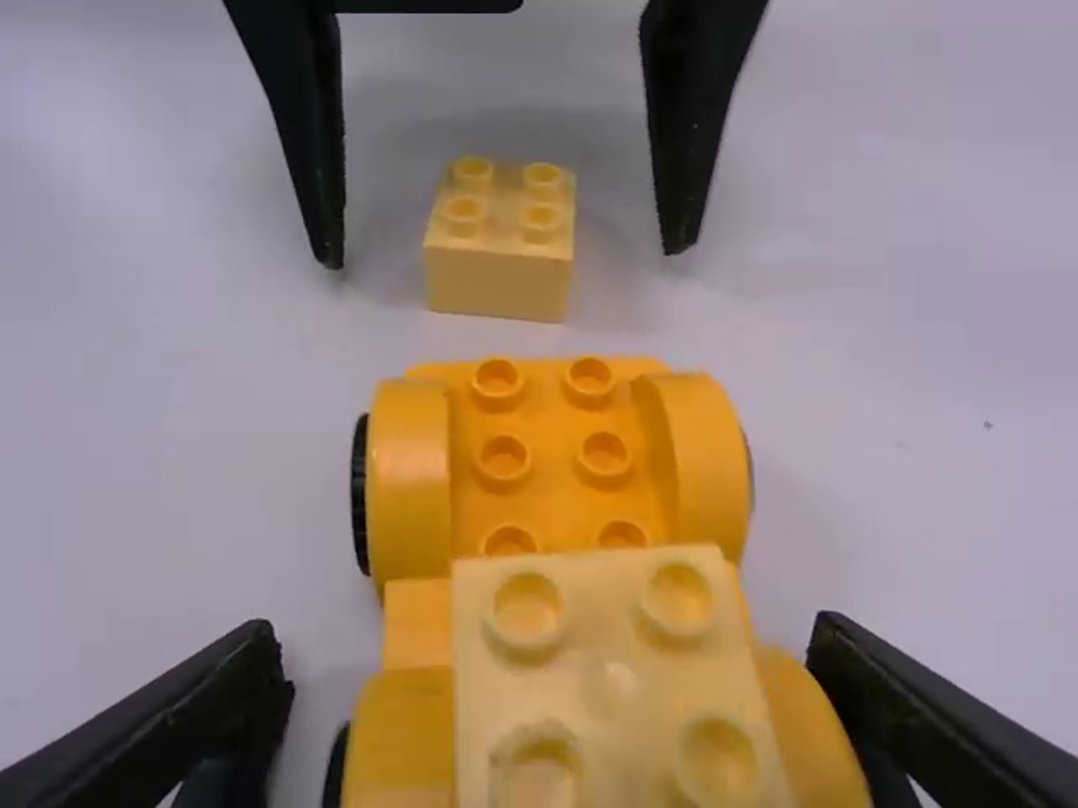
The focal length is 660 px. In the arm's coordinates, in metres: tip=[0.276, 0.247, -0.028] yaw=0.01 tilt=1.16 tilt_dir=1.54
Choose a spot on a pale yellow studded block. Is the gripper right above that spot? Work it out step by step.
Pale yellow studded block: pixel (612, 675)
Spot straight below the gripper: (545, 653)
Error right in the image ≈ 0.005 m
Error up in the image ≈ -0.012 m
Image right, in the arm's axes = (cos(yaw), sin(yaw)) = (cos(0.01), sin(0.01)) = (1.000, 0.010)
Image up, in the arm's axes = (-sin(yaw), cos(yaw)) = (-0.010, 1.000)
Move = error right × image right + error up × image up = 0.005 × (1.000, 0.010) + (-0.012) × (-0.010, 1.000) = (0.005, -0.012) m
New position = tip + move = (0.276, 0.247) + (0.005, -0.012) = (0.281, 0.235) m
Length of the move = √(0.005² + (-0.012)²) = 0.013 m
Lined up (within 0.02 m)? 0.013 < 0.02, so yes
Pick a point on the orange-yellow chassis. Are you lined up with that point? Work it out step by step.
Orange-yellow chassis: pixel (558, 445)
Spot straight below the gripper: (545, 653)
Error right in the image ≈ 0.002 m
Error up in the image ≈ 0.031 m
Image right, in the arm's axes = (cos(yaw), sin(yaw)) = (cos(0.01), sin(0.01)) = (1.000, 0.010)
Image up, in the arm's axes = (-sin(yaw), cos(yaw)) = (-0.010, 1.000)
Move = error right × image right + error up × image up = 0.002 × (1.000, 0.010) + 0.031 × (-0.010, 1.000) = (0.002, 0.031) m
New position = tip + move = (0.276, 0.247) + (0.002, 0.031) = (0.278, 0.278) m
Length of the move = √(0.002² + 0.031²) = 0.031 m
Lined up (within 0.02 m)? 0.031 ≥ 0.02, so no
